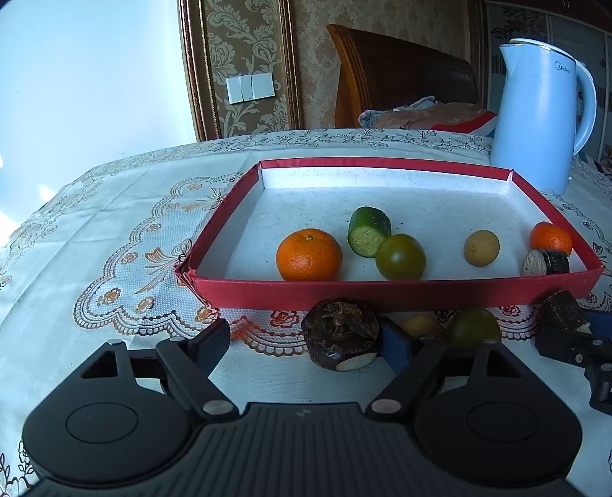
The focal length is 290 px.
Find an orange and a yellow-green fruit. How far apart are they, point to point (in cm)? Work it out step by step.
Orange: pixel (309, 254), depth ≈ 17.6 cm
Yellow-green fruit: pixel (481, 249), depth ≈ 18.1 cm
Difference across the image ≈ 12.7 cm
Depth difference = 18.1 - 17.6 = 0.5 cm
Distance = √(difference across the image² + depth difference²) = √(12.7² + 0.5²) = 12.7 cm
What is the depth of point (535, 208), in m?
0.233
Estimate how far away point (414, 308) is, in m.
0.164
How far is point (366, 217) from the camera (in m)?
0.203
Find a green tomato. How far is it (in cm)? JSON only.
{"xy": [400, 256], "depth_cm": 17.6}
